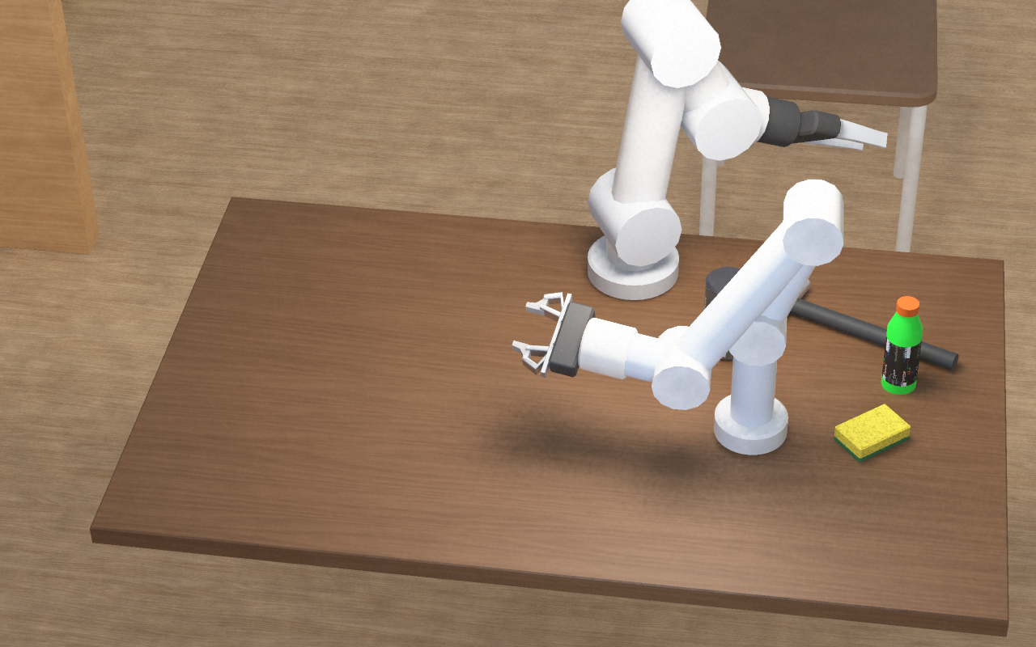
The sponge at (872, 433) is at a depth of 10.0 ft.
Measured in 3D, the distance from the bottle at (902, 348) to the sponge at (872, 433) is 0.4 ft.
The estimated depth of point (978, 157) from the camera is 15.8 ft.
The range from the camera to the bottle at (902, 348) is 10.2 ft.
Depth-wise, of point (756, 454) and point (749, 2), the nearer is point (756, 454).
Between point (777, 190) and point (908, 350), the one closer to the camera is point (908, 350).
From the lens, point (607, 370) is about 9.7 ft away.
